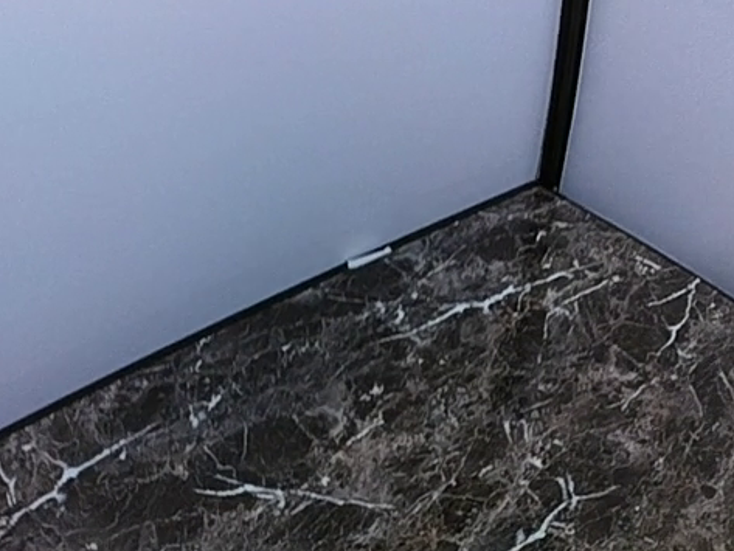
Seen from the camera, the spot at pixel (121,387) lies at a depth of 20.0 inches.
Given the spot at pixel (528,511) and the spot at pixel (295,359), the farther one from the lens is the spot at pixel (295,359).
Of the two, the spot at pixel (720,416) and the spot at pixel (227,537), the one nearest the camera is the spot at pixel (227,537).
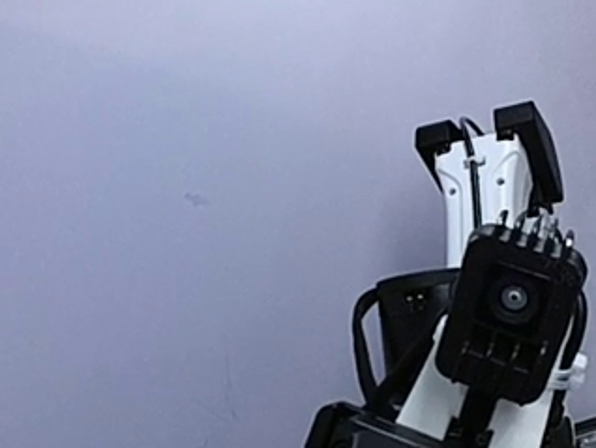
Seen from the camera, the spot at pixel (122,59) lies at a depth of 26.0 inches.
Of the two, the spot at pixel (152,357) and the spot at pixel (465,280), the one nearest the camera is the spot at pixel (465,280).
